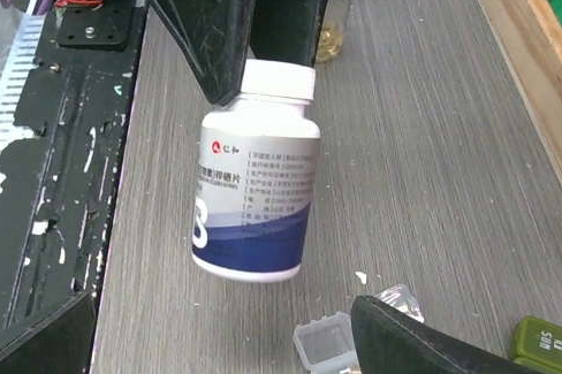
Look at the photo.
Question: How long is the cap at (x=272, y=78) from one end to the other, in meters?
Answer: Best guess, 0.028 meters.

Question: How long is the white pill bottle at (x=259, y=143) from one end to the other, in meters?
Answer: Best guess, 0.085 meters.

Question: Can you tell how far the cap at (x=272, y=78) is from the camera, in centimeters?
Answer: 16.8 centimeters.

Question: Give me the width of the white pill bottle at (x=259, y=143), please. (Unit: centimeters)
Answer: 4.7 centimeters or so.

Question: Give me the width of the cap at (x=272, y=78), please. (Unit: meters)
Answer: It measures about 0.012 meters.

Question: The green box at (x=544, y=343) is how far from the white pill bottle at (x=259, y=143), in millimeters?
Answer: That's roughly 241 millimeters.

